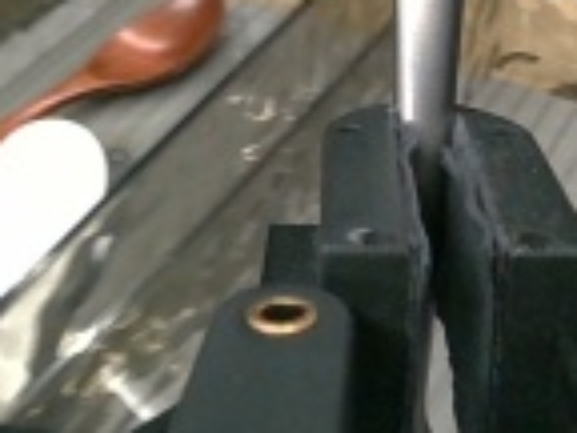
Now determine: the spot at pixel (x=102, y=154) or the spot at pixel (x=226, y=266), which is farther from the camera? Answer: My answer is the spot at pixel (x=102, y=154).
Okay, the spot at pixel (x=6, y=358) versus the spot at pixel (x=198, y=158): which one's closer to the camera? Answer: That's the spot at pixel (x=6, y=358).
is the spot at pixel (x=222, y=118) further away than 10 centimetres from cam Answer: Yes
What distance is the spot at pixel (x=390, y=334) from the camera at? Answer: Around 7.8 centimetres.
